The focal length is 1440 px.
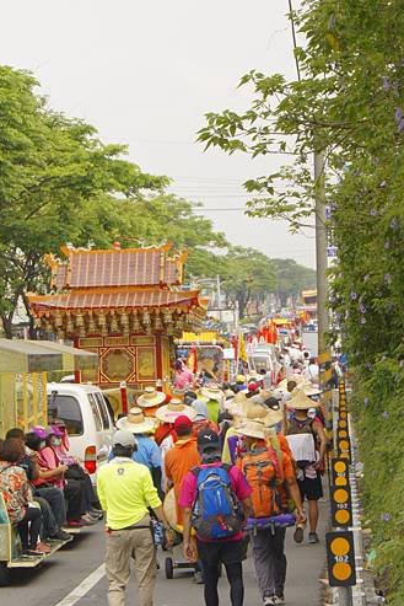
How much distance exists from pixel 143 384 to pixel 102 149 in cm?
1161

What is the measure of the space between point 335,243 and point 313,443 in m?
3.30

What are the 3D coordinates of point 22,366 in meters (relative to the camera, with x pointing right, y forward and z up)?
(-1.88, 15.14, -0.67)

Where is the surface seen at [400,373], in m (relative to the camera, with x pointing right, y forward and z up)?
(2.10, 15.24, -0.74)

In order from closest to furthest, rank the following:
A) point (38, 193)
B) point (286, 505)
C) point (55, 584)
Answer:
point (286, 505) → point (55, 584) → point (38, 193)

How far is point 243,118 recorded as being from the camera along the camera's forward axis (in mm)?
13414

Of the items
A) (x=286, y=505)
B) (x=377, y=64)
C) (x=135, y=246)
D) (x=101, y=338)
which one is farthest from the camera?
(x=135, y=246)

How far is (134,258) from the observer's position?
34.0m

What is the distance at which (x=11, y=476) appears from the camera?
15.1m

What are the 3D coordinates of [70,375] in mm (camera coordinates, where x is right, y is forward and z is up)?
(-3089, 33891, -1703)

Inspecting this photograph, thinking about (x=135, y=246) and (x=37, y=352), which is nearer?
(x=37, y=352)

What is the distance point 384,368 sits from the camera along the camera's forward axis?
17.8 m

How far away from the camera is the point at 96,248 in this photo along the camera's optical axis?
43.5 meters

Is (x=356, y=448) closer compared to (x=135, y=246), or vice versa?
(x=356, y=448)

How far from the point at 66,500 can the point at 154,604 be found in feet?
17.5

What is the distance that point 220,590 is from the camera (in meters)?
14.4

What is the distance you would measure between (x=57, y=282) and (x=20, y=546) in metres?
19.2

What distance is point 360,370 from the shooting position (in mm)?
23191

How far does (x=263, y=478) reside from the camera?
12.5 metres

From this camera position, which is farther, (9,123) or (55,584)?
(9,123)

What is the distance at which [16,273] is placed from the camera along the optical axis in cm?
4458

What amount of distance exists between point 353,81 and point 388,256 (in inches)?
128

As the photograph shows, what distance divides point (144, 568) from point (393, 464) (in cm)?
374
